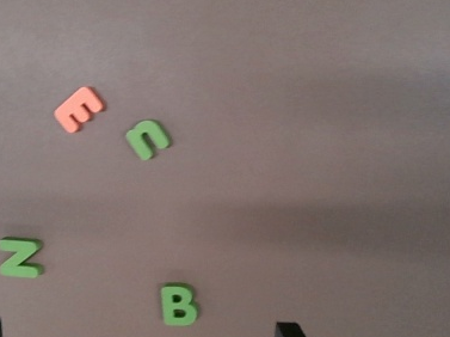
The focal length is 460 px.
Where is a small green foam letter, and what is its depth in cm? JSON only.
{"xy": [179, 307], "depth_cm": 34.0}
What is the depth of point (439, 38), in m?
0.291
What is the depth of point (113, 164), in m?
0.336
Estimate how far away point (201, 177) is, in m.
0.329
